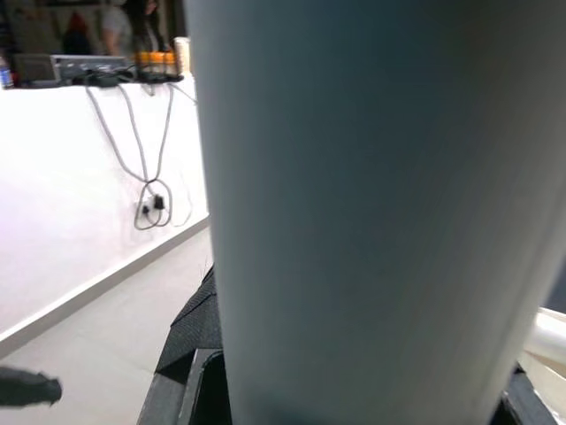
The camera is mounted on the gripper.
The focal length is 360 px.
In this image, the depth of point (548,79) is roughly 4.3cm.
The camera is separated from point (532,287) by 5.6cm.
Of the pair point (169,341) and point (470,112), the one farther out is point (169,341).
